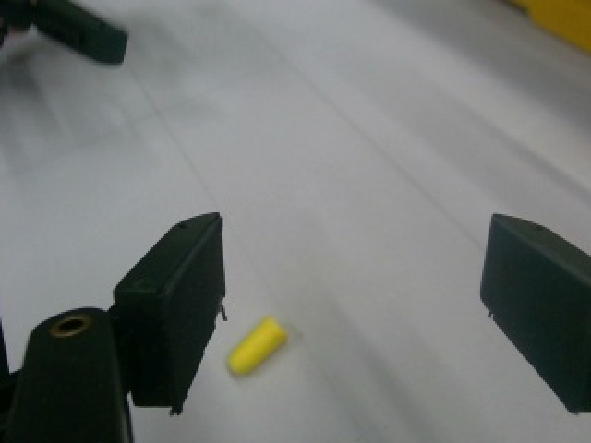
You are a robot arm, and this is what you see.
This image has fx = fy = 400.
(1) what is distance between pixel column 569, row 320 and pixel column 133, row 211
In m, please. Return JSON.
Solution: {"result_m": 0.199}
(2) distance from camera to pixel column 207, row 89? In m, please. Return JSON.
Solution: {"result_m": 0.267}
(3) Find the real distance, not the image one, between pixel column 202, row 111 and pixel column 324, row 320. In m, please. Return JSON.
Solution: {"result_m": 0.157}
